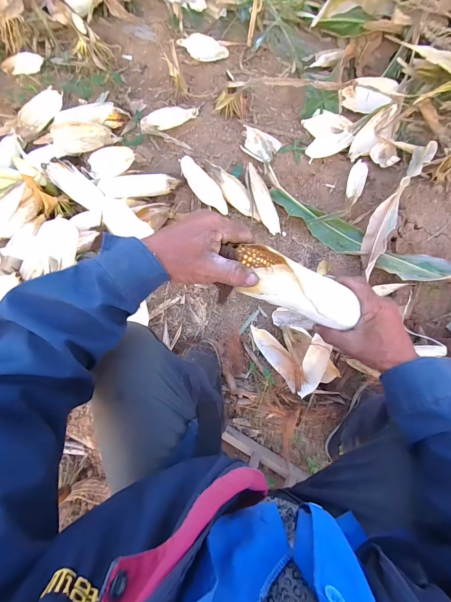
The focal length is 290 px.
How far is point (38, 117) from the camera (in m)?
0.906
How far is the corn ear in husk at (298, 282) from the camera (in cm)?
35.2
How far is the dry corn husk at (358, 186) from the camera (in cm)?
87.5
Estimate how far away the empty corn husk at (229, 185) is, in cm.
87.1
